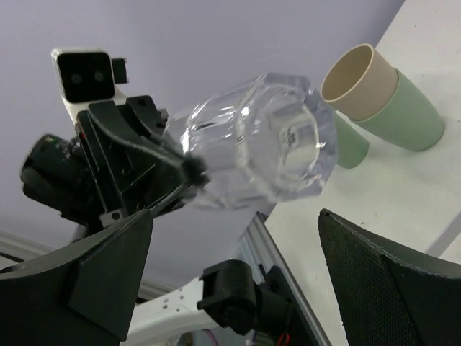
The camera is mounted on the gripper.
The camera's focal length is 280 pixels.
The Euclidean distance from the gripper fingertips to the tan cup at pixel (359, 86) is 238 mm.
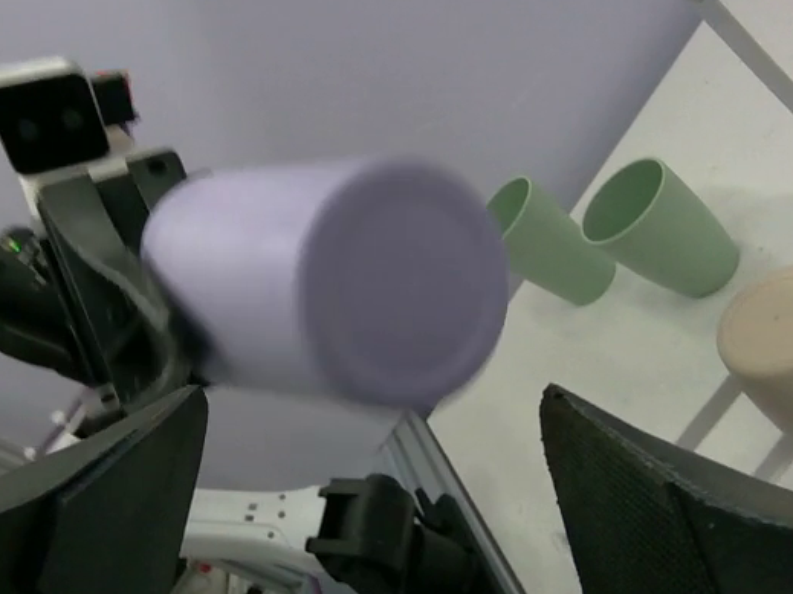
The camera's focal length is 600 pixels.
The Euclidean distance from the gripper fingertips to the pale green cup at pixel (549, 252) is 440 mm.
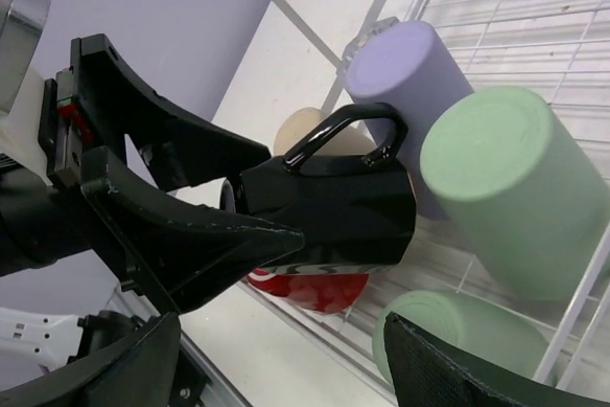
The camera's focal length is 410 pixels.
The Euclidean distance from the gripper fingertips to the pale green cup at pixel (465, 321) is 93 mm.
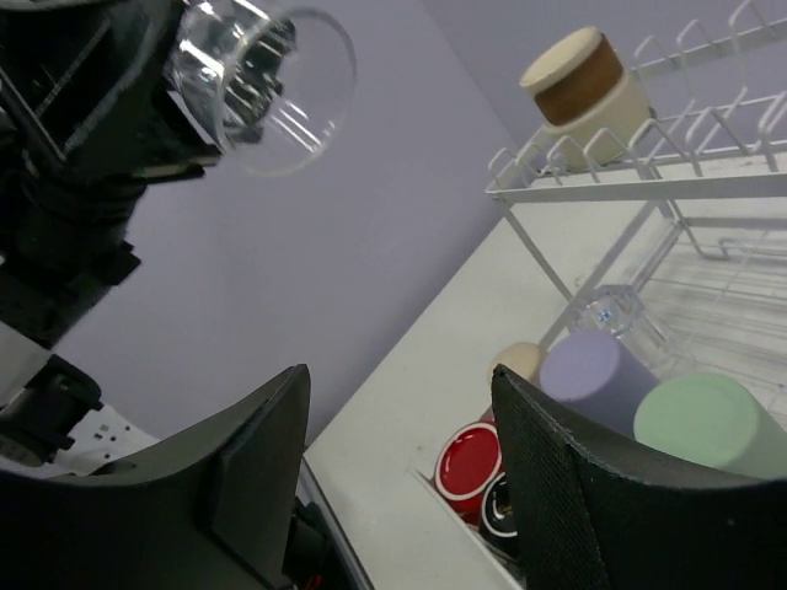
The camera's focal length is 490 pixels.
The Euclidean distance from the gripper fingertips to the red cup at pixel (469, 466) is 273 mm.
